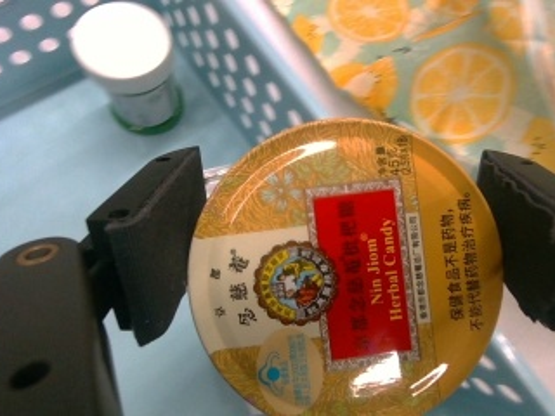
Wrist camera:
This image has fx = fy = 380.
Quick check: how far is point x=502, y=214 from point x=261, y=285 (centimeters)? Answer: 5
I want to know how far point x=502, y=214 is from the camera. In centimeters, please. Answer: 8
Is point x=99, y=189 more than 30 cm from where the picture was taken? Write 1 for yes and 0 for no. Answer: 0
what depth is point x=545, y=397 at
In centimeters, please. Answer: 12
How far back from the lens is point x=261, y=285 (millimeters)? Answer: 72
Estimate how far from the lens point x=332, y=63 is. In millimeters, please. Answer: 232
